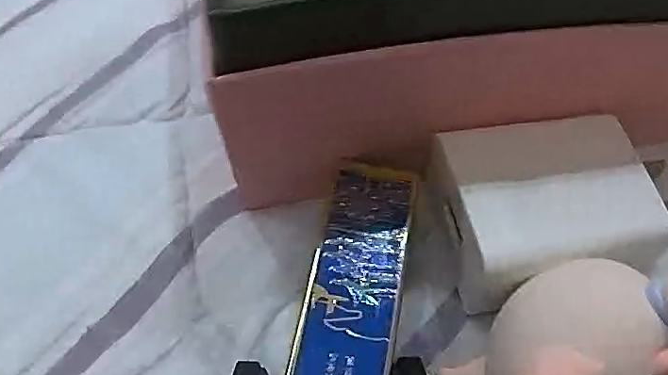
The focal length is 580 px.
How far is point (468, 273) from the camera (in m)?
0.12
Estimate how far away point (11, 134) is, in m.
0.16
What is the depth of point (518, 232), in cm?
11.4
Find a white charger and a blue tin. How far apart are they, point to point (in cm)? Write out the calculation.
White charger: pixel (544, 203), depth ≈ 11.8 cm
Blue tin: pixel (337, 345), depth ≈ 11.2 cm
Difference across the image ≈ 5.3 cm
Depth difference = 11.8 - 11.2 = 0.6 cm
Distance = sqrt(difference across the image^2 + depth difference^2) = sqrt(5.3^2 + 0.6^2) = 5.3 cm
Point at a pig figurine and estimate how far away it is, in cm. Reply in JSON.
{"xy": [620, 373], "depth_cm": 8.5}
